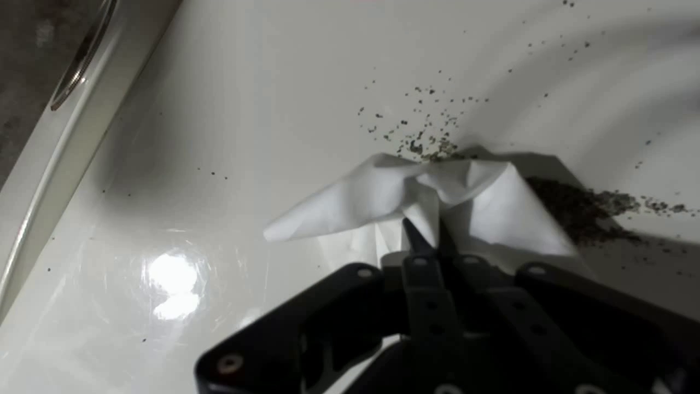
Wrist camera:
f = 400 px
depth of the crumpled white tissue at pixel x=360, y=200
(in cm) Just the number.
15.3
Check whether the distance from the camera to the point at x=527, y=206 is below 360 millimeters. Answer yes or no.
Yes
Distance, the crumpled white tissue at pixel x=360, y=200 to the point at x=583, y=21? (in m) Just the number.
0.118
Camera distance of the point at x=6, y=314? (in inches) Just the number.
8.9
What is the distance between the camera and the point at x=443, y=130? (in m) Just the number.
0.176
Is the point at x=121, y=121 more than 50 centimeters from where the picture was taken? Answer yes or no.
No
